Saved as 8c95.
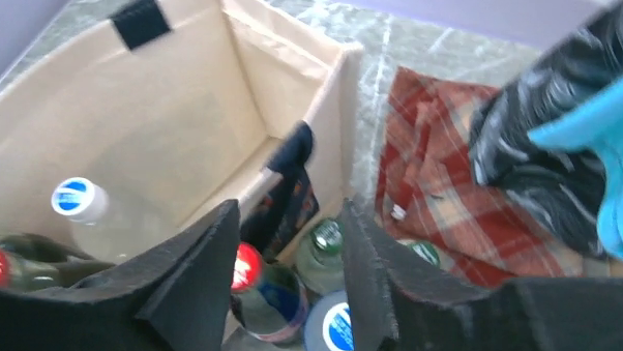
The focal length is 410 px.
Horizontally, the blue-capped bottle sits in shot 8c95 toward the left.
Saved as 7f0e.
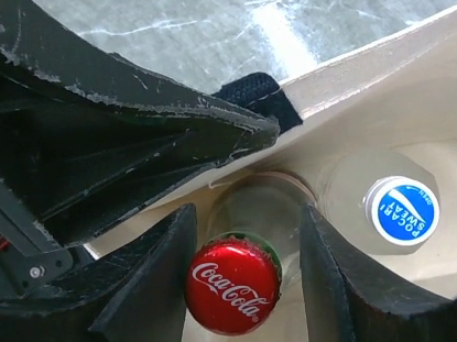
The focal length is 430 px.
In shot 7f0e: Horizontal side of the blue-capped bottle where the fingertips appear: left
